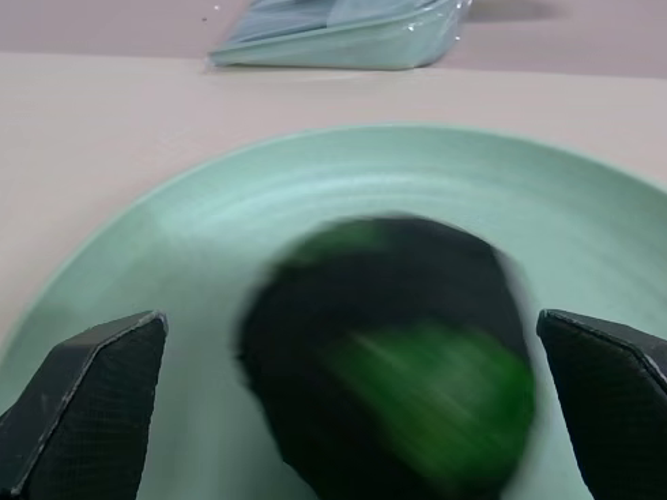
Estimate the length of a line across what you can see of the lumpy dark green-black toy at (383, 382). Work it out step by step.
Real size ≈ 4.7 cm
Edge pixels: (273, 434), (519, 319)
Apparent size = √((519 - 273)² + (434 - 319)²) = 272 px
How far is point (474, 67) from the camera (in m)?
0.250
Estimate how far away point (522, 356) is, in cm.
8.9
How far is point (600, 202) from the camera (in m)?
0.165
